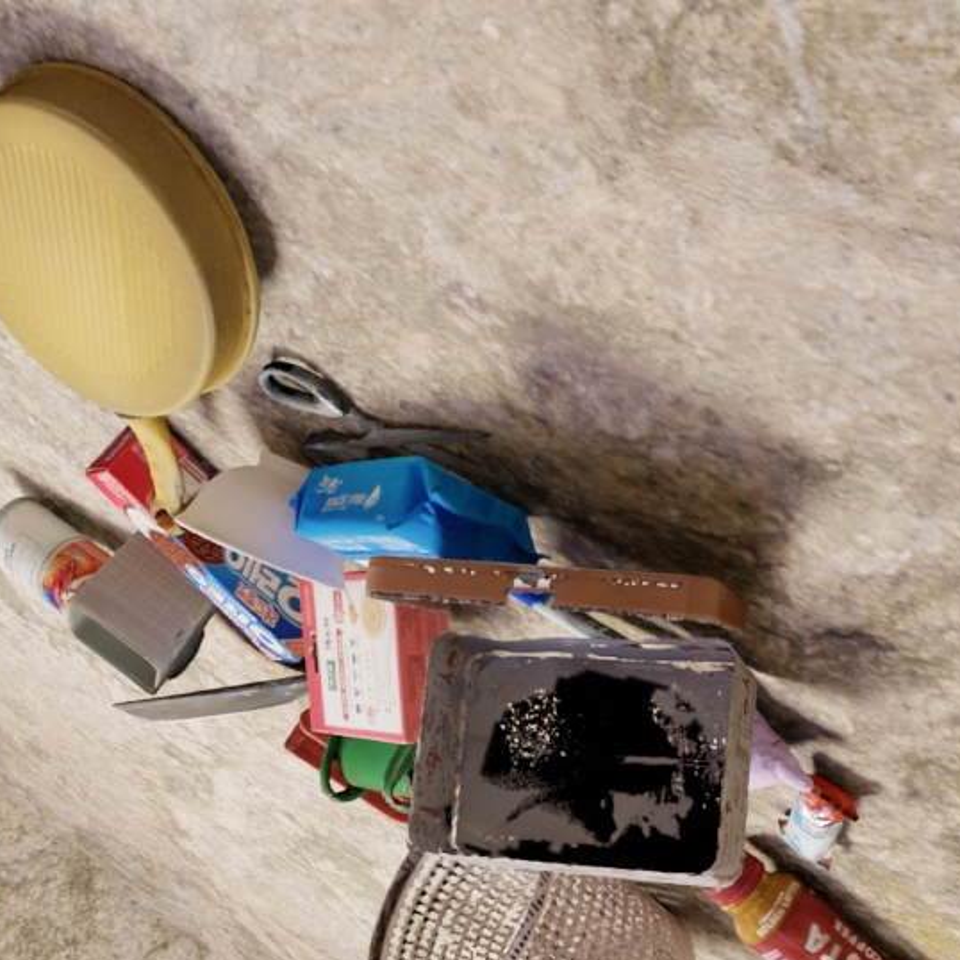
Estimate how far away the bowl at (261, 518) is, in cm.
104.6
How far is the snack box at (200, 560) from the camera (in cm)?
120.0
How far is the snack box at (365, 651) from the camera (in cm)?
110.6
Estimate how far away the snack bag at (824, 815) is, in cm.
99.0
